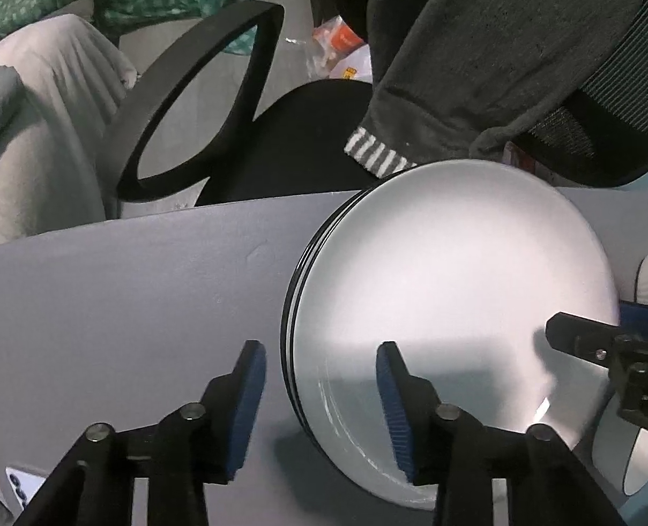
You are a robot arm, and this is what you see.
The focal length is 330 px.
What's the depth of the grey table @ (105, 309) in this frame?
156 mm
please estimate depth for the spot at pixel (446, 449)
68 mm
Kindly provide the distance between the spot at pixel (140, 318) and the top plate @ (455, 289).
161 mm
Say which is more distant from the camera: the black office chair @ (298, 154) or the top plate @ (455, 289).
the black office chair
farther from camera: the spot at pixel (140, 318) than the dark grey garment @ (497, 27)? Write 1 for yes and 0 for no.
0
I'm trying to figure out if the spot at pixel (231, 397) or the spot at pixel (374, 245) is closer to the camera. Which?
the spot at pixel (231, 397)
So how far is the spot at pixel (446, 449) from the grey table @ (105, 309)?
178 mm
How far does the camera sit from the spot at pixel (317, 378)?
125 mm
